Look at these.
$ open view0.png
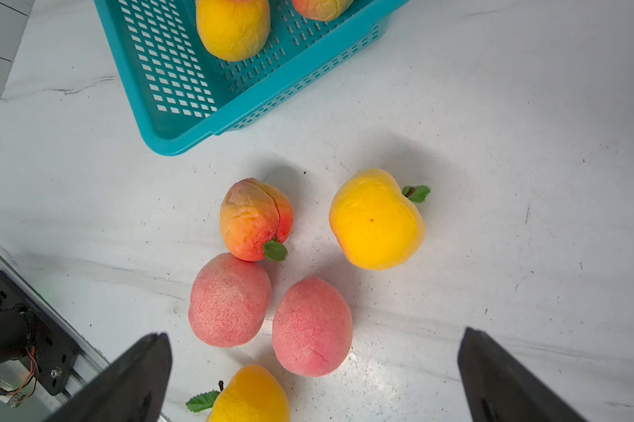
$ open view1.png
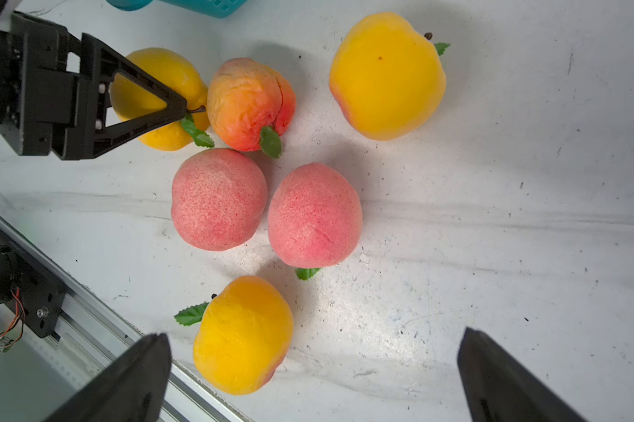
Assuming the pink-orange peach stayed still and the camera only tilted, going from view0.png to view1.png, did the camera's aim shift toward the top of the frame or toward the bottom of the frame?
toward the bottom of the frame
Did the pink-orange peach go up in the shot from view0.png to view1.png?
yes
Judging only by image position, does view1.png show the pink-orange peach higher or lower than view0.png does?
higher
